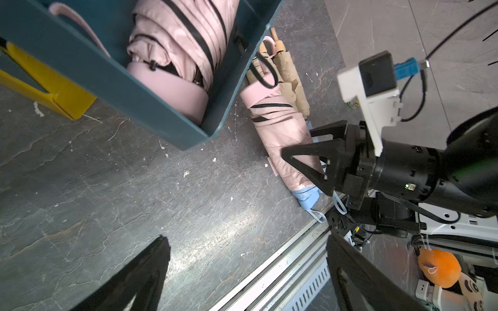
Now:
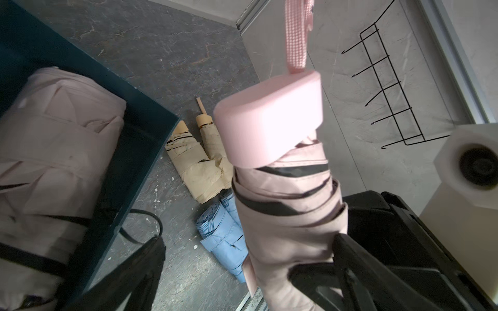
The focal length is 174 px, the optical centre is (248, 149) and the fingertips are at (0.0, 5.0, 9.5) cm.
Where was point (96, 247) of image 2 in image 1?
[234, 69]
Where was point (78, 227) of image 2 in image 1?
[224, 42]
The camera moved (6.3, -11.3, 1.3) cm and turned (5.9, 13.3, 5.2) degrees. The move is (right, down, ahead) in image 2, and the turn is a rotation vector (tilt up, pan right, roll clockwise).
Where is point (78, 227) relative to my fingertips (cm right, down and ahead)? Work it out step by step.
Match in image 1: (224, 42)
Lens distortion: small
Corrected for the turn = (224, 42) rotated by (-5.9, -13.3, -5.2) degrees = (174, 64)
Disparity in y = 64 - 227 = -163 px
Pixels from centre = 64 - 149 = -85 px
Depth = (focal length * move down - pixels from centre * move ahead) / disparity = (174 * (-11.3) - (-85) * 1.3) / (-163) = (-1966.2 - (-110.5)) / (-163) = -1855.7 / (-163) = 11.4 cm
Right of the camera ≈ -11.1 cm
Down from the camera ≈ 4.9 cm
Offset = (right, down, depth) - fingertips = (-11.1, 4.9, 11.4) - (0.0, 5.0, 9.5) = (-11.1, -0.1, 1.9) cm
Between the fingers? no
